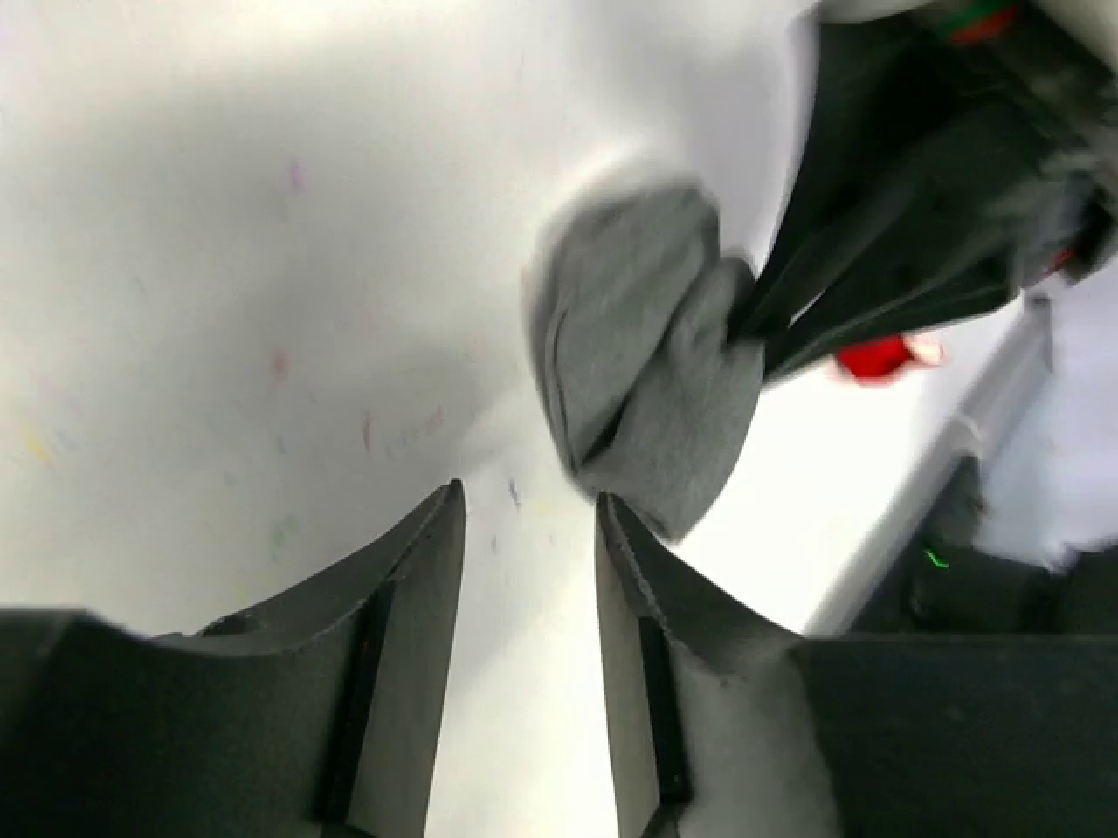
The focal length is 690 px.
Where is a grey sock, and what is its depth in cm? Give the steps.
Position in the image: (650, 397)
Endpoints: (544, 361), (762, 361)
Size in pixels = 762 - 544 = 218 px
Physical size ≈ 6.9 cm
Depth = focal length × physical size / size in pixels = 690 × 6.9 / 218 = 21.8 cm
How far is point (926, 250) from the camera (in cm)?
14.6
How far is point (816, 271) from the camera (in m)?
0.185
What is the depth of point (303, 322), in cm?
15.8
